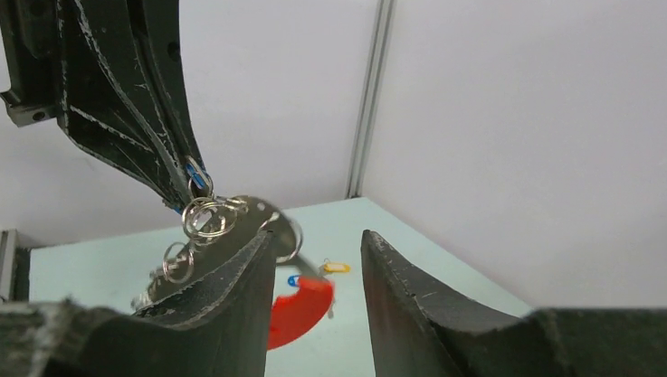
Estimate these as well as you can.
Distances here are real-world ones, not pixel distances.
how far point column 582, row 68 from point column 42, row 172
0.879 metres
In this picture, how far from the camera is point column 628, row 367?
0.032 metres
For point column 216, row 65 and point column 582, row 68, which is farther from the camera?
point column 216, row 65
